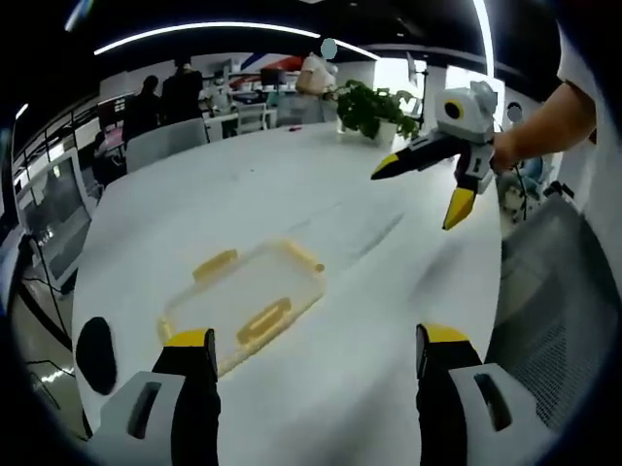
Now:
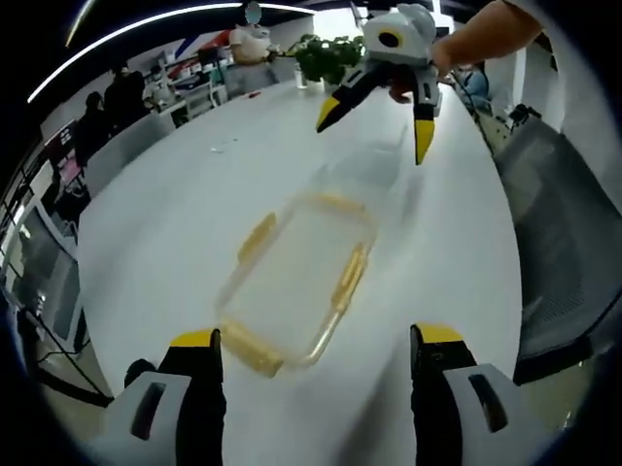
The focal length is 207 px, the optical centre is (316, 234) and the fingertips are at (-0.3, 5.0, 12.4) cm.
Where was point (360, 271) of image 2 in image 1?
[282, 324]
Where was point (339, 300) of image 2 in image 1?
[247, 340]
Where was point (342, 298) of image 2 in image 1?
[251, 340]
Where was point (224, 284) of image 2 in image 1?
[178, 294]
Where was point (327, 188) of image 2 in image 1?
[298, 241]
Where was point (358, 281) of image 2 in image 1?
[280, 331]
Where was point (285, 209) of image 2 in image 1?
[254, 248]
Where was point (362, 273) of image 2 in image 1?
[286, 326]
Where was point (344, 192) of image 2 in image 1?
[312, 248]
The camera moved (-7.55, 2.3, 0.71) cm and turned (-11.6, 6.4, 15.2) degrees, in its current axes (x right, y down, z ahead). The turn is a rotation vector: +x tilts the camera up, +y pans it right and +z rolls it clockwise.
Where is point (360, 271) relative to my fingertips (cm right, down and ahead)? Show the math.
Same point in image 1: (282, 324)
Lens distortion: small
Corrected for the turn = (282, 324) rotated by (11.6, -6.4, -15.2) degrees = (280, 287)
Shift in x = 280 - 360 = -80 px
Pixels from centre = 280 - 316 = -36 px
Depth = (focal length * move right - pixels from centre * move ahead) / shift = (207 * (-7.55) - (-36) * 0.71) / (-80) = (-1562.85 - (-25.56)) / (-80) = -1537.29 / (-80) = 19.2 cm
Right of the camera ~ 4.2 cm
Down from the camera ~ 3.5 cm
Offset = (right, down, depth) - fingertips = (4.2, 3.5, 19.2) - (-0.3, 5.0, 12.4) = (4.5, -1.5, 6.8) cm
Would the fingertips close on that exact spot? no
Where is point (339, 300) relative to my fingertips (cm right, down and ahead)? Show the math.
Same point in image 1: (247, 340)
Lens distortion: too large to triangulate
Depth by eye ~ 15.5 cm
Right of the camera ~ 1.8 cm
Down from the camera ~ 5.2 cm
Offset = (right, down, depth) - fingertips = (1.8, 5.2, 15.5) - (-0.3, 5.0, 12.4) = (2.1, 0.2, 3.1) cm
Would the fingertips close on that exact spot? no
